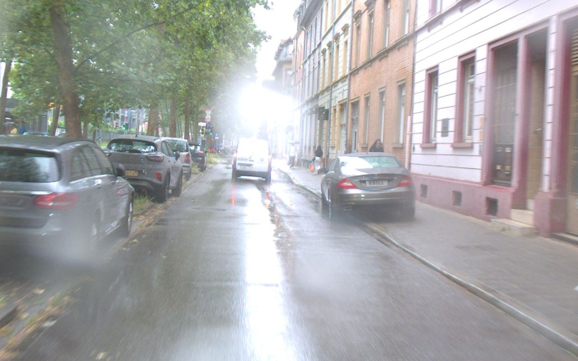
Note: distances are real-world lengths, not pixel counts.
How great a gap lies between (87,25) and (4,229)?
714 centimetres

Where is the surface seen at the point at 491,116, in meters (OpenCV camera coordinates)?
(4.20, -1.28, 14.57)

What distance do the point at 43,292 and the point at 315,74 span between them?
1639 inches

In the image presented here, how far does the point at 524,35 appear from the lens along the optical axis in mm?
12910

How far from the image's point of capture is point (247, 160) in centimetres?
3007

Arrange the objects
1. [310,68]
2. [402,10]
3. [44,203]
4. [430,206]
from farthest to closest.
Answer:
[310,68]
[402,10]
[430,206]
[44,203]

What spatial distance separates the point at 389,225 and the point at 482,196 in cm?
212

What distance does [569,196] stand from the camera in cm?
1134

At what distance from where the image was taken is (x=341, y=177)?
14.5 metres

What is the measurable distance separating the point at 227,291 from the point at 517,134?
7727 millimetres

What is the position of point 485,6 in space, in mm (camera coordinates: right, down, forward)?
(4208, -3568, 14956)

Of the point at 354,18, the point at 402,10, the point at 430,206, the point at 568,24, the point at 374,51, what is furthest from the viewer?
the point at 354,18

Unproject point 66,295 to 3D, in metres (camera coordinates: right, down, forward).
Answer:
(-2.17, 1.07, 6.76)

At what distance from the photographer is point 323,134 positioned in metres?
43.8

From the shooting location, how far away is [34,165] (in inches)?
284

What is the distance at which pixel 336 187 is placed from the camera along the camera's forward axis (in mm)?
14636

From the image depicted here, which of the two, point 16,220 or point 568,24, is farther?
point 568,24

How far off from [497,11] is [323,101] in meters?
28.7

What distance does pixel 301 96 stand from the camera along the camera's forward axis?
56.2m

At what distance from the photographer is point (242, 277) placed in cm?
813

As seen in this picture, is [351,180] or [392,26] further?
[392,26]

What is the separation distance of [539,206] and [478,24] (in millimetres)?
5089

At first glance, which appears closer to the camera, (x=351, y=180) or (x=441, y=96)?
(x=351, y=180)
